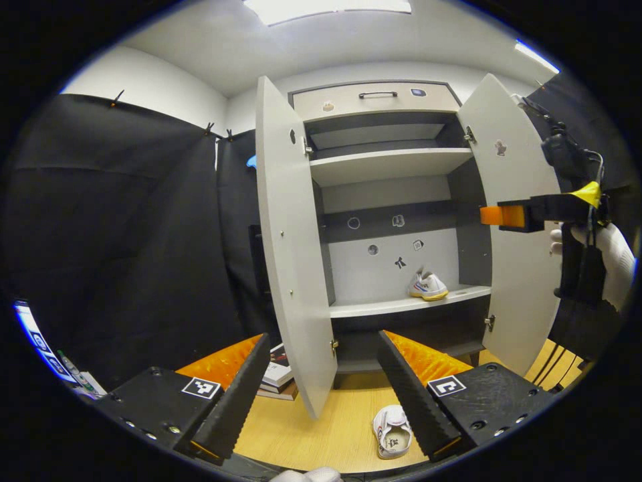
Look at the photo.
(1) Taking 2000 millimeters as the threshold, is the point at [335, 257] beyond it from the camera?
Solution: no
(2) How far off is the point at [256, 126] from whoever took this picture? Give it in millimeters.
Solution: 254 millimeters
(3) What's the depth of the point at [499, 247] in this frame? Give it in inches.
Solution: 15.0 inches
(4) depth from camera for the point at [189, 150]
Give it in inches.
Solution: 30.7 inches
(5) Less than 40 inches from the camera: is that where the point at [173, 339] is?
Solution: yes
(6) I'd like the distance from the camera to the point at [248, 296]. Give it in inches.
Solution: 37.5 inches
